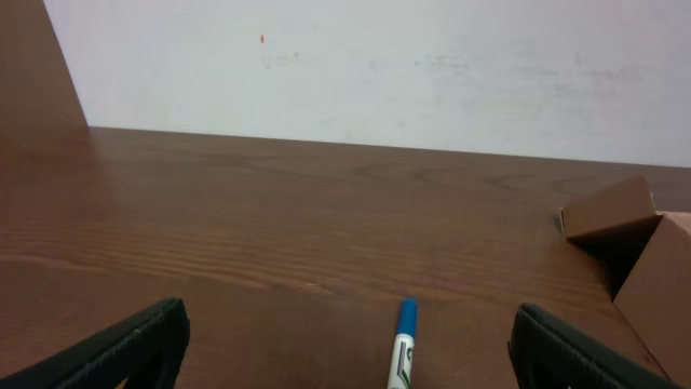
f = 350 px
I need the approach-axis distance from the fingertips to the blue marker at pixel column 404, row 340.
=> 12.1 cm
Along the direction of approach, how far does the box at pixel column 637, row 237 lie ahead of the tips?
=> 20.7 cm
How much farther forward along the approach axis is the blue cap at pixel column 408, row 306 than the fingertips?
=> 16.1 cm
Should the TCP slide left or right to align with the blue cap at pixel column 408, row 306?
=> Right
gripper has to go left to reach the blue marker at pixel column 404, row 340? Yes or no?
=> No
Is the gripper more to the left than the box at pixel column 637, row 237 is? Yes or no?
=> Yes
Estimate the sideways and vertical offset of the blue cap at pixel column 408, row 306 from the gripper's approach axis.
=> Right 5.3 cm, down 14.9 cm
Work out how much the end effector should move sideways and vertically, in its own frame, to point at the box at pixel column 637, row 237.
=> Right 27.4 cm, down 10.7 cm
